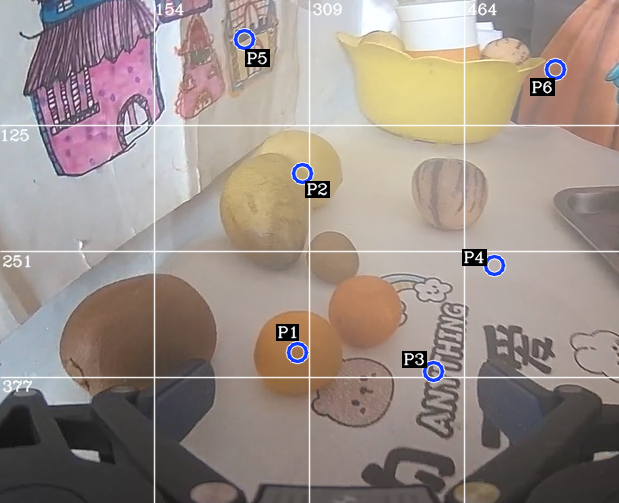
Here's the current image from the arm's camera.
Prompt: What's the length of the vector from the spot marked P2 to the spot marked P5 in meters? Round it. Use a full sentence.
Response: The spot marked P5 lies at a distance from the spot marked P2 of about 0.10 metres.

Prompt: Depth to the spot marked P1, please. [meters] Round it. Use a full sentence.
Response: Along the camera's viewing axis, the spot marked P1 is 0.16 metres out.

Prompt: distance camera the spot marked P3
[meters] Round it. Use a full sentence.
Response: The estimated depth of the spot marked P3 from the camera is 0.19 metres.

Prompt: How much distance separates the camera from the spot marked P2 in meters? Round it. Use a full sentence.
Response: Looking through the camera, the spot marked P2 is about 0.27 metres away.

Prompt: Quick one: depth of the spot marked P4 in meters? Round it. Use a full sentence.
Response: The spot marked P4 sits 0.26 metres from the camera.

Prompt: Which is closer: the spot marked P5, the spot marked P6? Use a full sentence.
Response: Looking at the spot marked P5 and the spot marked P6, what sits nearer the lens is the spot marked P5.

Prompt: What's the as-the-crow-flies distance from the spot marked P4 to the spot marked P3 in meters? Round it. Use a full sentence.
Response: As the crow flies, the spot marked P4 to the spot marked P3 is 0.10 metres.

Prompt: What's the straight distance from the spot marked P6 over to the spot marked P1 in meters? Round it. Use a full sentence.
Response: The Euclidean distance from the spot marked P6 to the spot marked P1 measures 0.75 metres.

